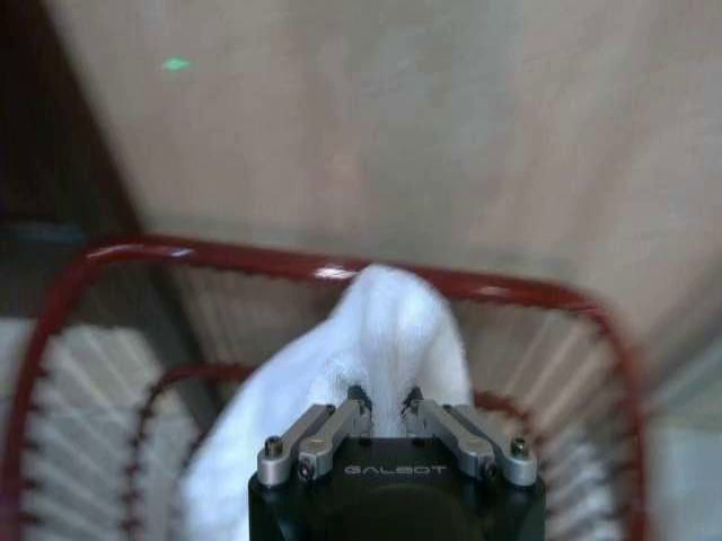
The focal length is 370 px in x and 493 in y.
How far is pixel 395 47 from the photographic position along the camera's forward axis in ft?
0.762

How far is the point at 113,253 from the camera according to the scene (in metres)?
0.260

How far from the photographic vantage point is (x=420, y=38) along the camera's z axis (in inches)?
8.99

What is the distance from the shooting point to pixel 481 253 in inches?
13.10

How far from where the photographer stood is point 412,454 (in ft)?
0.447

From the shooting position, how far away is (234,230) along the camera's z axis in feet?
1.118
